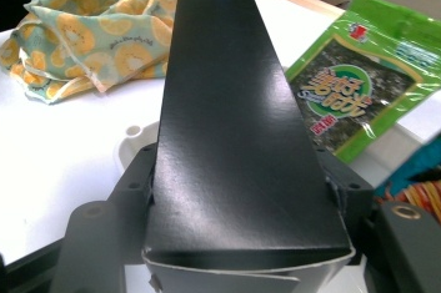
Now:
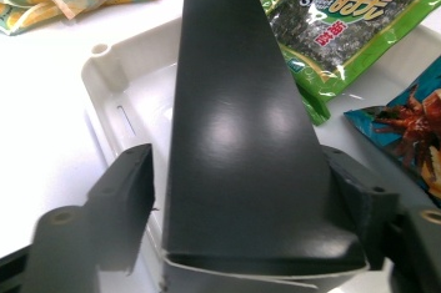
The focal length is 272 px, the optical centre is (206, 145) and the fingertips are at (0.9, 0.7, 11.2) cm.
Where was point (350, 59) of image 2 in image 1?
[340, 148]
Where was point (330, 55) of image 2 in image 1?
[324, 143]
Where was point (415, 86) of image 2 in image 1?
[389, 182]
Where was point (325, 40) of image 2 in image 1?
[319, 129]
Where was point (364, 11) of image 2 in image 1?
[350, 109]
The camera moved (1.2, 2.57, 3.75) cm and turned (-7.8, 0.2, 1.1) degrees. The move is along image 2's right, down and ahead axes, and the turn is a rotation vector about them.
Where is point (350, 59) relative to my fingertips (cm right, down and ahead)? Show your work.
Match in image 1: (340, 148)
Lens distortion: small
Without the rotation = (340, 148) rotated by (7.8, -0.2, -1.1) degrees = (340, 108)
Disparity in y = 108 − 59 = 49 px
Pixels from centre = 108 − 145 = -37 px
Depth = (focal length × move down − pixels from centre × move ahead) ÷ disparity = (272 × 2.57 − (-37) × 3.75) ÷ 49 = (699.04 − (-138.75)) ÷ 49 = 837.79 ÷ 49 = 17.1 cm
Right of the camera = (x − centre x) × depth ÷ focal length = (350 − 206) × 17.1 ÷ 272 = 9.1 cm
Down from the camera = (y − centre y) × depth ÷ focal length = (59 − 145) × 17.1 ÷ 272 = -5.4 cm
Offset = (right, down, depth) − fingertips = (9.1, -5.4, 17.1) − (0.9, 0.7, 11.2) = (8.2, -6.1, 5.9) cm
If I closed now, would that point be between the fingertips? no
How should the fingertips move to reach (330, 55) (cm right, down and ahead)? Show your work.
Match in image 1: (324, 143)
Lens distortion: small
Without the rotation = (324, 143) rotated by (7.8, -0.2, -1.1) degrees = (324, 103)
Disparity in y = 103 − 55 = 48 px
Pixels from centre = 103 − 145 = -42 px
Depth = (focal length × move down − pixels from centre × move ahead) ÷ disparity = (272 × 2.57 − (-42) × 3.75) ÷ 48 = (699.04 − (-157.5)) ÷ 48 = 856.54 ÷ 48 = 17.8 cm
Right of the camera = (x − centre x) × depth ÷ focal length = (330 − 206) × 17.8 ÷ 272 = 8.1 cm
Down from the camera = (y − centre y) × depth ÷ focal length = (55 − 145) × 17.8 ÷ 272 = -5.9 cm
Offset = (right, down, depth) − fingertips = (8.1, -5.9, 17.8) − (0.9, 0.7, 11.2) = (7.2, -6.6, 6.6) cm
If I closed now, would that point be between the fingertips? no
